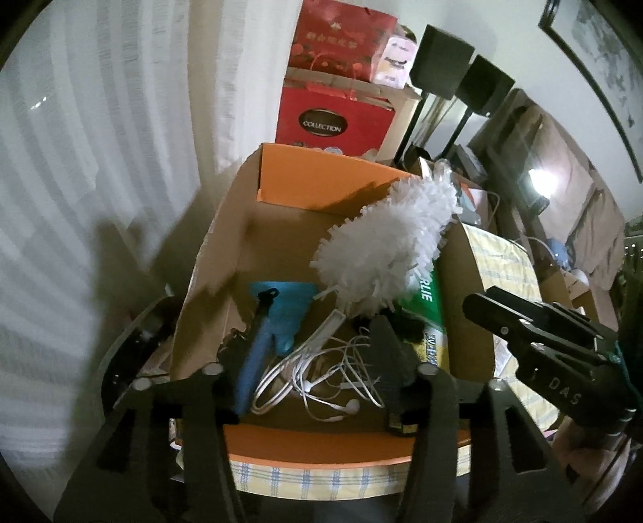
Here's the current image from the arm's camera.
Measured from the camera, point <425, 253> is 24 cm away.
Measured from the camera, point <252, 307> is 25 cm away.
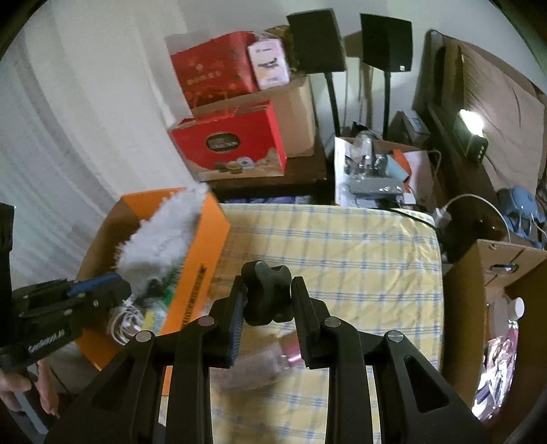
Measured from the camera, point <238, 287> is 11 cm away.
Measured from the camera, point <181, 258> is 27 cm away.
